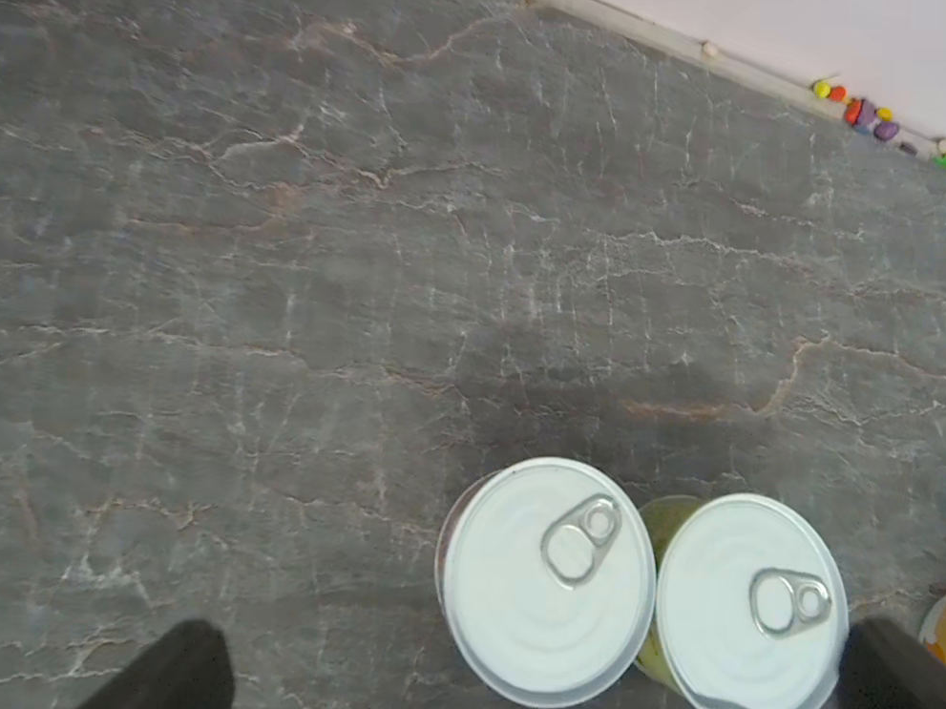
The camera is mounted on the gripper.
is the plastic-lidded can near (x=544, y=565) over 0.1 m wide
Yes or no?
no
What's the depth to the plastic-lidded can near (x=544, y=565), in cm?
Maybe 22.4 cm.
